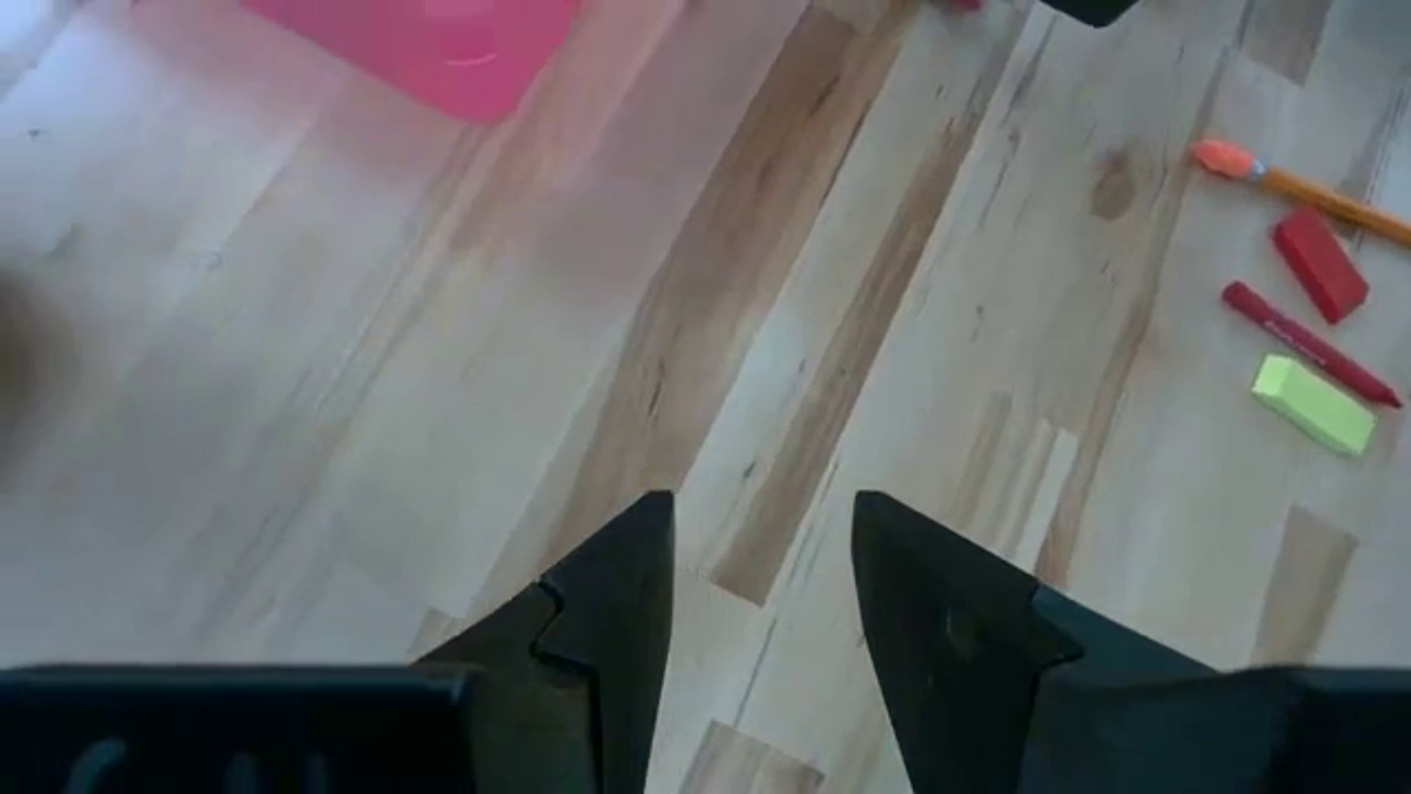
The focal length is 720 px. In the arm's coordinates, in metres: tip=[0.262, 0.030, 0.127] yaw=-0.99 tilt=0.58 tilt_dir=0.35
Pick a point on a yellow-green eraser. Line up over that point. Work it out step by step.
Yellow-green eraser: at (1295, 393)
Spot straight below the gripper: (679, 546)
Error right in the picture ≈ 0.255 m
Error up in the picture ≈ 0.061 m
Picture right, in the arm's axes = (cos(yaw), sin(yaw)) = (cos(-0.99), sin(-0.99)) = (0.549, -0.836)
Picture up, in the arm's axes = (-sin(yaw), cos(yaw)) = (0.836, 0.549)
Move = error right * picture right + error up * picture up = 0.255 * (0.549, -0.836) + 0.061 * (0.836, 0.549) = (0.191, -0.180) m
Goal = tip + move = (0.262, 0.030) + (0.191, -0.180) = (0.453, -0.150) m
Length of the move = sqrt(0.191^2 + (-0.180)^2) = 0.262 m
Lined up already (within 0.02 m)? 0.262 >= 0.02, so no
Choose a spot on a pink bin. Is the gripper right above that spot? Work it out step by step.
Pink bin: at (464, 51)
Spot straight below the gripper: (679, 546)
Error right in the picture ≈ -0.075 m
Error up in the picture ≈ 0.151 m
Picture right, in the arm's axes = (cos(yaw), sin(yaw)) = (cos(-0.99), sin(-0.99)) = (0.549, -0.836)
Picture up, in the arm's axes = (-sin(yaw), cos(yaw)) = (0.836, 0.549)
Move = error right * picture right + error up * picture up = -0.075 * (0.549, -0.836) + 0.151 * (0.836, 0.549) = (0.085, 0.146) m
Goal = tip + move = (0.262, 0.030) + (0.085, 0.146) = (0.347, 0.176) m
Length of the move = sqrt(0.085^2 + 0.146^2) = 0.169 m
Lined up (within 0.02 m)? 0.169 >= 0.02, so no
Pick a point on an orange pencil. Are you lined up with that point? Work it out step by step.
Orange pencil: at (1222, 155)
Spot straight below the gripper: (679, 546)
Error right in the picture ≈ 0.235 m
Error up in the picture ≈ 0.165 m
Picture right, in the arm's axes = (cos(yaw), sin(yaw)) = (cos(-0.99), sin(-0.99)) = (0.549, -0.836)
Picture up, in the arm's axes = (-sin(yaw), cos(yaw)) = (0.836, 0.549)
Move = error right * picture right + error up * picture up = 0.235 * (0.549, -0.836) + 0.165 * (0.836, 0.549) = (0.267, -0.106) m
Goal = tip + move = (0.262, 0.030) + (0.267, -0.106) = (0.529, -0.076) m
Length of the move = sqrt(0.267^2 + (-0.106)^2) = 0.287 m
Lined up (within 0.02 m)? 0.287 >= 0.02, so no
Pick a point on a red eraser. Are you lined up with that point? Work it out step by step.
Red eraser: at (1334, 285)
Spot straight below the gripper: (679, 546)
Error right in the picture ≈ 0.284 m
Error up in the picture ≈ 0.109 m
Picture right, in the arm's axes = (cos(yaw), sin(yaw)) = (cos(-0.99), sin(-0.99)) = (0.549, -0.836)
Picture up, in the arm's axes = (-sin(yaw), cos(yaw)) = (0.836, 0.549)
Move = error right * picture right + error up * picture up = 0.284 * (0.549, -0.836) + 0.109 * (0.836, 0.549) = (0.247, -0.178) m
Goal = tip + move = (0.262, 0.030) + (0.247, -0.178) = (0.509, -0.148) m
Length of the move = sqrt(0.247^2 + (-0.178)^2) = 0.304 m
Lined up (within 0.02 m)? 0.304 >= 0.02, so no
